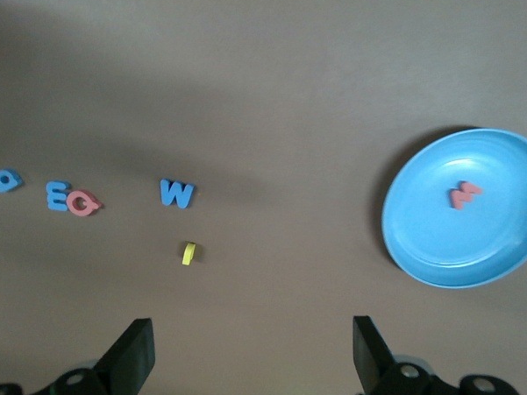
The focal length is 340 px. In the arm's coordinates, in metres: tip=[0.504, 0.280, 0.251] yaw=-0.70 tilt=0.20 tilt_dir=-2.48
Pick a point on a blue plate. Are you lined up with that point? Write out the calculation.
Blue plate: at (472, 244)
Spot straight below the gripper: (273, 182)
Offset right in the image ≈ 0.246 m
Offset up in the image ≈ -0.081 m
Image right, in the arm's axes = (cos(yaw), sin(yaw)) = (cos(-0.70), sin(-0.70)) = (0.765, -0.644)
Image up, in the arm's axes = (-sin(yaw), cos(yaw)) = (0.644, 0.765)
Move = offset right * image right + offset up * image up = 0.246 * (0.765, -0.644) + (-0.081) * (0.644, 0.765) = (0.136, -0.220) m
Target = tip + move = (0.504, 0.280) + (0.136, -0.220) = (0.640, 0.060) m
Length of the move = sqrt(0.136^2 + (-0.220)^2) = 0.259 m
Lined up (within 0.02 m)? 0.259 >= 0.02, so no
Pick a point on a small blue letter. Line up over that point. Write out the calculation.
Small blue letter: at (6, 179)
Spot straight below the gripper: (273, 182)
Offset right in the image ≈ -0.327 m
Offset up in the image ≈ 0.007 m
Image right, in the arm's axes = (cos(yaw), sin(yaw)) = (cos(-0.70), sin(-0.70)) = (0.765, -0.644)
Image up, in the arm's axes = (-sin(yaw), cos(yaw)) = (0.644, 0.765)
Move = offset right * image right + offset up * image up = -0.327 * (0.765, -0.644) + 0.007 * (0.644, 0.765) = (-0.246, 0.216) m
Target = tip + move = (0.504, 0.280) + (-0.246, 0.216) = (0.258, 0.496) m
Length of the move = sqrt((-0.246)^2 + 0.216^2) = 0.327 m
Lined up already (within 0.02 m)? 0.327 >= 0.02, so no
